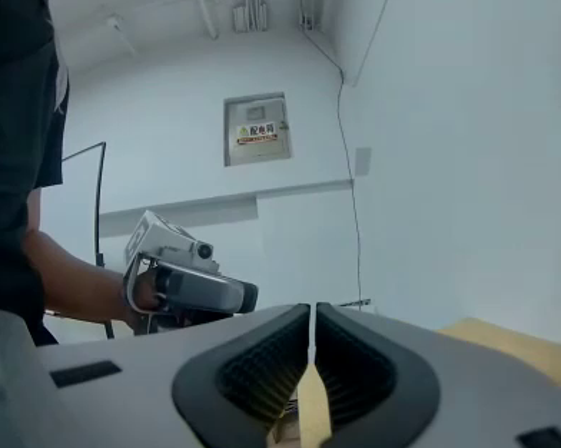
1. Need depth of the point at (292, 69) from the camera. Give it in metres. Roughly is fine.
About 1.5 m
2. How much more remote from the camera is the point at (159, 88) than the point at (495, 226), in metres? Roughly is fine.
About 1.1 m
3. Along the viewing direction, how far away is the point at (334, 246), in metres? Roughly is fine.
About 1.4 m
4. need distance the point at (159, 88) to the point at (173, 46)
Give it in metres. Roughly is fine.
About 0.5 m
